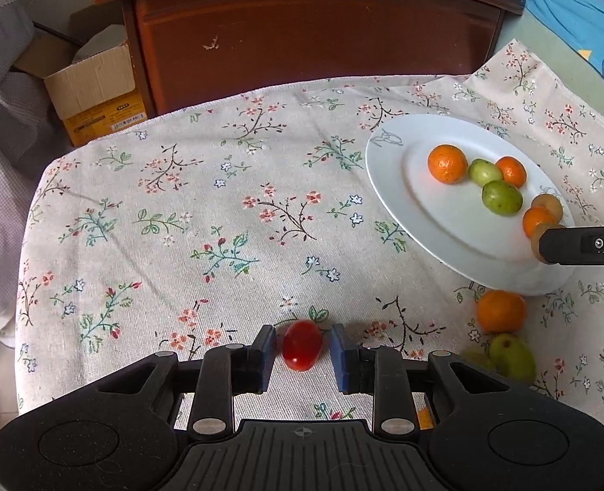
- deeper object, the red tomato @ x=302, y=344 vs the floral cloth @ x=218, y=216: floral cloth
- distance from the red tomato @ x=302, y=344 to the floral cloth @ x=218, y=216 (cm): 11.1
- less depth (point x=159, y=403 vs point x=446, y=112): point x=159, y=403
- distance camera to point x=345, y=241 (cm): 20.8
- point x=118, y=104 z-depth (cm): 36.5
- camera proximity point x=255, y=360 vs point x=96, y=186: point x=255, y=360
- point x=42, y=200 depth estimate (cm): 21.4
